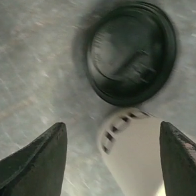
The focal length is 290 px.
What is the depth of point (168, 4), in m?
0.270
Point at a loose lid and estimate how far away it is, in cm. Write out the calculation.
Location: (132, 52)
Edges: (93, 90), (167, 16)
Size in pixels = √((167 − 93)² + (90 − 16)²) = 105 px
Real size ≈ 9.4 cm
Depth = focal length × real size / size in pixels = 290 × 9.4 / 105 = 26.0 cm
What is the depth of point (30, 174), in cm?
8.5
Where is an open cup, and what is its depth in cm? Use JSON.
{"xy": [142, 166], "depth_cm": 21.2}
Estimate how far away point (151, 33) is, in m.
0.266
